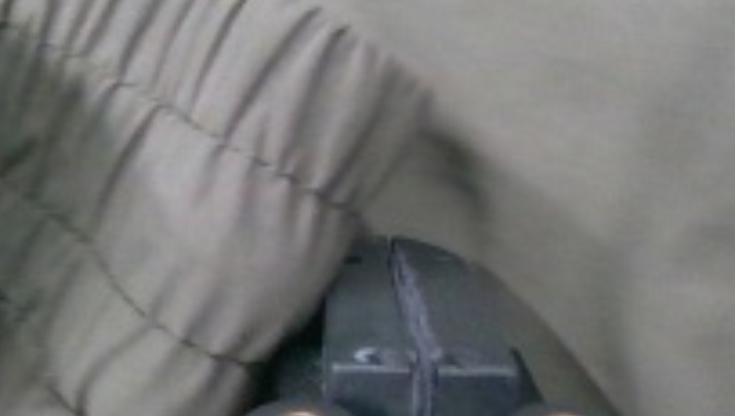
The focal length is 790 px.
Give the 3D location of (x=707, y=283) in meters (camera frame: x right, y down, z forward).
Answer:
(0.051, 0.012, 0.123)

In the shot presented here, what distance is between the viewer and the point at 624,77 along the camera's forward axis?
0.14m

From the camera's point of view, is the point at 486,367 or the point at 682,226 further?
the point at 682,226

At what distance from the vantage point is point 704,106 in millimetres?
134

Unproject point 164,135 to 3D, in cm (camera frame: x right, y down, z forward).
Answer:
(-2.5, -0.9, 9.4)

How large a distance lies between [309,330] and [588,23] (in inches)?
3.30

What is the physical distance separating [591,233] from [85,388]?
8.3 centimetres

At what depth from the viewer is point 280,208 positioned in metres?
0.09

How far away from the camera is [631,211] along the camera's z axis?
0.13 metres

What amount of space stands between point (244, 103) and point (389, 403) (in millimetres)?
38

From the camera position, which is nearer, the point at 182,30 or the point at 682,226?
the point at 182,30

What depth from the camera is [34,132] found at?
102 millimetres

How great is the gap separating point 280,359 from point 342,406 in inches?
0.60

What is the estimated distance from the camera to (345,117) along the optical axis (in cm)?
9.0

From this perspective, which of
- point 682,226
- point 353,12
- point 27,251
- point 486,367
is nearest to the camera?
point 486,367

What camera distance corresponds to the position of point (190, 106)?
0.09 m

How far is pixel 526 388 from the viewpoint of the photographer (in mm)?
81

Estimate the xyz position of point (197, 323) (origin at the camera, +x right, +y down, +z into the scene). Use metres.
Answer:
(-0.020, 0.013, 0.088)

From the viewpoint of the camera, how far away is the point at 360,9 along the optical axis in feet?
0.52

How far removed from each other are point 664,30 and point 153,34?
0.09 meters

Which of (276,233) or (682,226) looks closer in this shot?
(276,233)

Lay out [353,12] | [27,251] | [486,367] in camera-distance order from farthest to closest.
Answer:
[353,12] → [27,251] → [486,367]

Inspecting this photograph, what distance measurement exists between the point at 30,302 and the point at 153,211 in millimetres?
23
